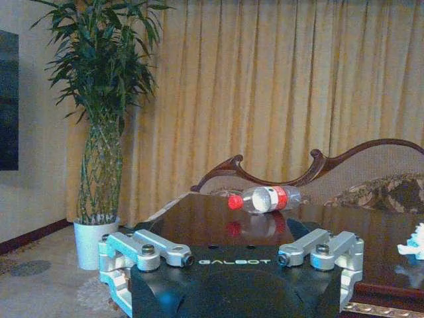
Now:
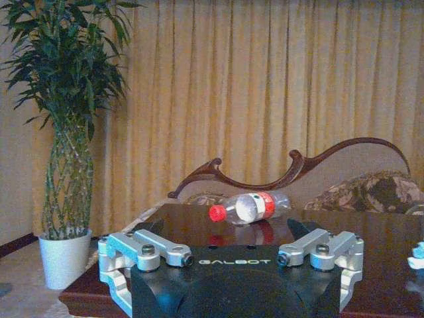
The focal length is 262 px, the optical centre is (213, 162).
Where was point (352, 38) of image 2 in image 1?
[381, 36]
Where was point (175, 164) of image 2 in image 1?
[199, 159]
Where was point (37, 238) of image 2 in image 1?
[72, 222]
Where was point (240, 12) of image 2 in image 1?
[266, 11]
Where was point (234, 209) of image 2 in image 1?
[250, 200]
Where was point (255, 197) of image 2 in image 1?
[269, 190]
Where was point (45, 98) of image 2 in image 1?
[82, 95]
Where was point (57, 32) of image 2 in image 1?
[94, 34]
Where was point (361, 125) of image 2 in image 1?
[387, 126]
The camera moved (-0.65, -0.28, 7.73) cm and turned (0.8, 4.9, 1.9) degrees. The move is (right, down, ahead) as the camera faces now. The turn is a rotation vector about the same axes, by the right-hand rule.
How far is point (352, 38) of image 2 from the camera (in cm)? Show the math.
Match in image 1: (381, 36)
Lens distortion: small
With the camera's turn undone = (381, 36) rotated by (-0.8, -4.9, -1.9) degrees = (346, 42)
Disparity in x = 346 − 352 = -6 px, too small to triangulate
Depth ≈ 233.1 cm
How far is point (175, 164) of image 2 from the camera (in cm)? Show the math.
Match in image 1: (199, 159)
Lens distortion: small
With the camera's turn undone = (199, 159) rotated by (-0.8, -4.9, -1.9) degrees = (176, 163)
Disparity in x = 176 − 175 = 1 px, too small to triangulate
Depth ≈ 245.0 cm
